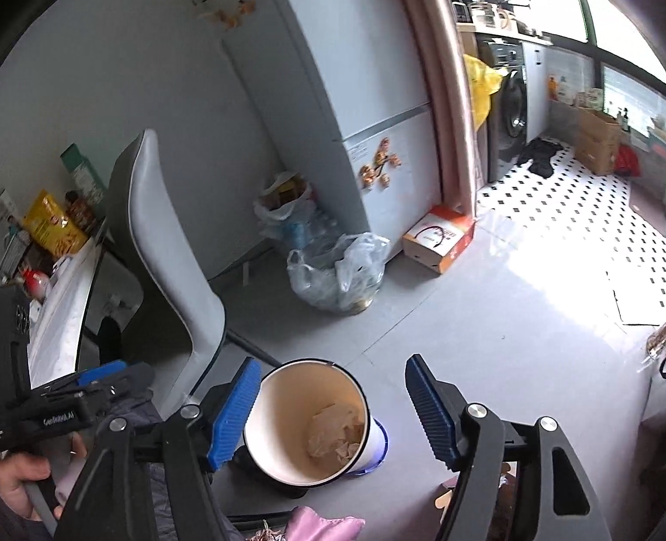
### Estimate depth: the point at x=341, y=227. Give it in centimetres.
108 cm.

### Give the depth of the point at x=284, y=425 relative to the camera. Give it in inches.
21 in.

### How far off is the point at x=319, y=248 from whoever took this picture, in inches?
40 in.

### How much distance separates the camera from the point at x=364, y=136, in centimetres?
75 cm.

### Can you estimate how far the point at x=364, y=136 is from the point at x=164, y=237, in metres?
0.63 m.

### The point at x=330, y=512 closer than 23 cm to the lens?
No.

